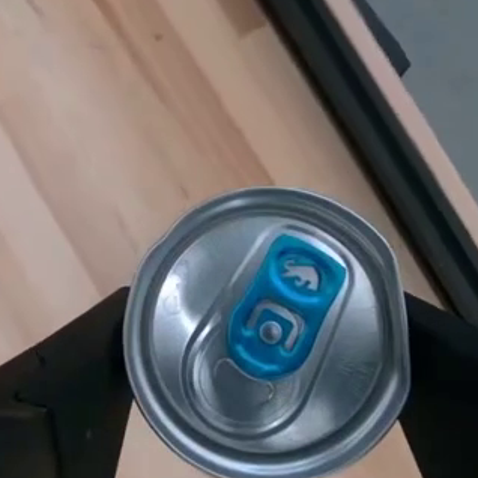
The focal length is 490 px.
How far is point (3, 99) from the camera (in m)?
0.229
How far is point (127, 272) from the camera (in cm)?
22.3
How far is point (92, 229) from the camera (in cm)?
22.4
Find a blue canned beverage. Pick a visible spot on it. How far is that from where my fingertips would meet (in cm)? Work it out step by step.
Where the fingertips would meet: pixel (264, 303), depth ≈ 10.9 cm
Blue canned beverage: pixel (266, 325), depth ≈ 9.0 cm
Forward = object depth − fingertip depth = 9.0 − 10.9 = -1.9 cm
Right of the fingertips ≈ -0.1 cm
Down from the fingertips ≈ 0.1 cm
Straight-line distance = √(forward² + right² + down²) = √((-1.9)² + (-0.1)² + 0.1²) = 1.9 cm
